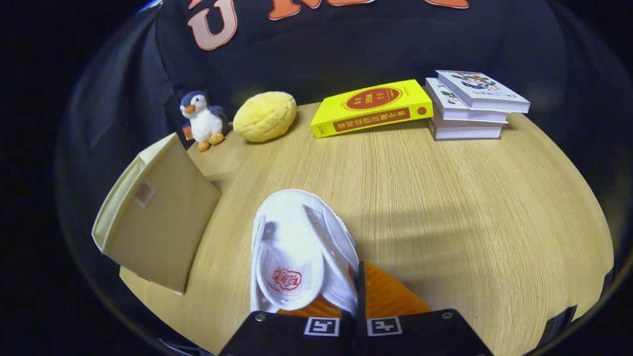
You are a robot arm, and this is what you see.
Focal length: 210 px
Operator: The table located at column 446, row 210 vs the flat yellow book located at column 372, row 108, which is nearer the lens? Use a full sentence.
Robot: Checking the table located at column 446, row 210 against the flat yellow book located at column 372, row 108, the one with less depth is the table.
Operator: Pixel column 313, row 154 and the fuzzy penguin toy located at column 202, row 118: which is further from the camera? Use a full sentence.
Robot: From the camera's viewpoint, the farther of pixel column 313, row 154 and the fuzzy penguin toy located at column 202, row 118 is the fuzzy penguin toy located at column 202, row 118.
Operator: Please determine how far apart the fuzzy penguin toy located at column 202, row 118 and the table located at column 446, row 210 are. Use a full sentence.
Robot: The distance separating the fuzzy penguin toy located at column 202, row 118 and the table located at column 446, row 210 is roughly 68.6 centimeters.
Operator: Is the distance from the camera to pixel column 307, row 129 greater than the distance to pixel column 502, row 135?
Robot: yes
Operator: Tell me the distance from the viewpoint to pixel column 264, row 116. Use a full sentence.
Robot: Pixel column 264, row 116 appears at a camera distance of 45.0 centimeters.
